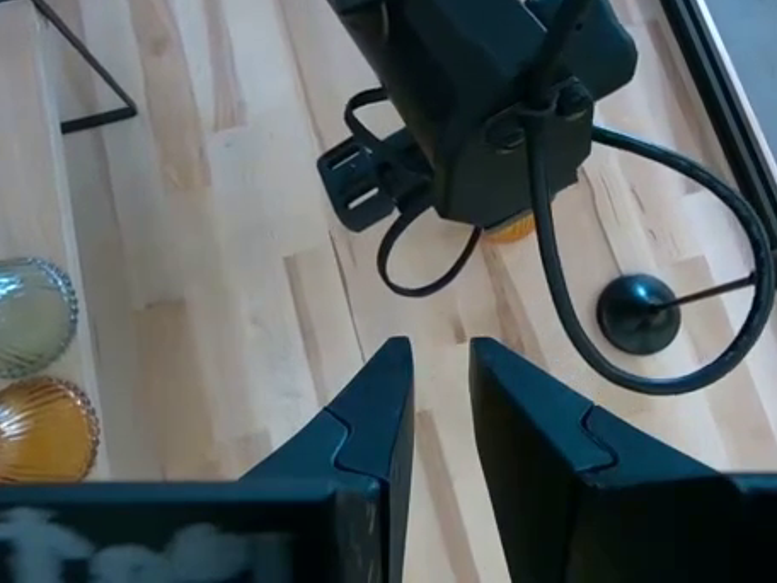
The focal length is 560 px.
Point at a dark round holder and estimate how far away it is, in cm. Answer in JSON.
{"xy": [638, 328], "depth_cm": 45.0}
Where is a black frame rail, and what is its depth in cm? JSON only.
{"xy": [104, 120], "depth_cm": 49.8}
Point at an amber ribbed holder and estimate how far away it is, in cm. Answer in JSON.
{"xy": [21, 438], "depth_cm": 27.4}
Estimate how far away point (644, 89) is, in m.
0.509
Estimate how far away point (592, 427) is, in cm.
7.0
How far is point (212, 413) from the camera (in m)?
0.448
